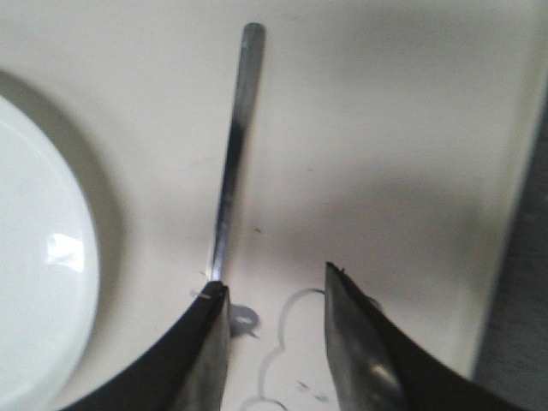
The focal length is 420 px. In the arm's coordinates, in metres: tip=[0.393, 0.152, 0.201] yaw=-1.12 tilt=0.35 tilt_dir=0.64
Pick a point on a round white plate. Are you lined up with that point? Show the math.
Round white plate: pixel (48, 250)
Spot straight below the gripper: (292, 261)
Gap right in the image ≈ -0.108 m
Gap up in the image ≈ 0.009 m
Image right, in the arm's axes = (cos(yaw), sin(yaw)) = (cos(-1.12), sin(-1.12)) = (0.436, -0.900)
Image up, in the arm's axes = (-sin(yaw), cos(yaw)) = (0.900, 0.436)
Move = gap right × image right + gap up × image up = -0.108 × (0.436, -0.900) + 0.009 × (0.900, 0.436) = (-0.039, 0.101) m
Target = tip + move = (0.393, 0.152) + (-0.039, 0.101) = (0.354, 0.253) m
Length of the move = √((-0.039)² + 0.101²) = 0.108 m
Lined up (within 0.02 m)? 0.108 ≥ 0.02, so no
